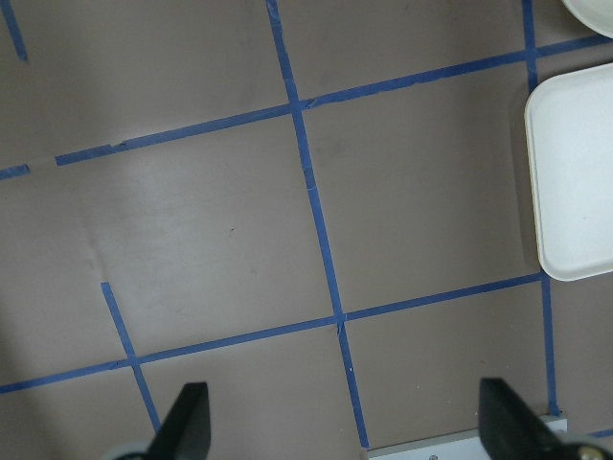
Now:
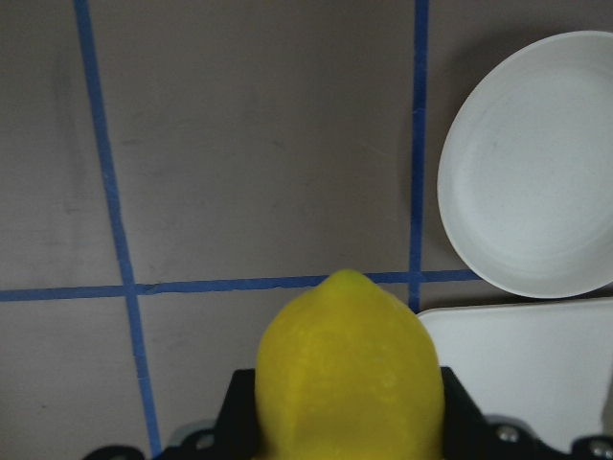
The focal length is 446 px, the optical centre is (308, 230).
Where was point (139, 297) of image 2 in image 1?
[303, 112]
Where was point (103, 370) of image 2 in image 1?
[279, 186]
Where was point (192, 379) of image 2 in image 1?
[353, 183]
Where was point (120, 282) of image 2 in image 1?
[286, 100]
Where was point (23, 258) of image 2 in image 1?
[208, 91]
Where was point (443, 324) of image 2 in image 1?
[562, 94]
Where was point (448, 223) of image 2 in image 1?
out of view
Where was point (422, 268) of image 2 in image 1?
[537, 45]
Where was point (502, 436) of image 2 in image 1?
on the gripper
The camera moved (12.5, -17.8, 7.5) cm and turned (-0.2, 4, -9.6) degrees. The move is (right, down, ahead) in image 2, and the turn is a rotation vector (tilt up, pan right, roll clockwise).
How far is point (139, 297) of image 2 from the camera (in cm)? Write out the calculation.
In image 1: (303, 112)
Lens distortion: small
Without the rotation = (303, 112) rotated by (0.2, -4, 9.6) degrees = (292, 108)
Disparity in y = 108 − 297 = -189 px
Pixels from centre = 108 − 230 = -122 px
Depth = (focal length × move down − pixels from centre × move ahead) / disparity = (446 × (-17.8) − (-122) × 7.5) / (-189) = (-7938.8 − (-915)) / (-189) = -7023.8 / (-189) = 37.2 cm
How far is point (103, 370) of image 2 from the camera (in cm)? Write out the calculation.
In image 1: (279, 186)
Lens distortion: small
Without the rotation = (279, 186) rotated by (0.2, -4, 9.6) degrees = (256, 177)
Disparity in y = 177 − 370 = -193 px
Pixels from centre = 177 − 230 = -53 px
Depth = (focal length × move down − pixels from centre × move ahead) / disparity = (446 × (-17.8) − (-53) × 7.5) / (-193) = (-7938.8 − (-397.5)) / (-193) = -7541.3 / (-193) = 39.1 cm
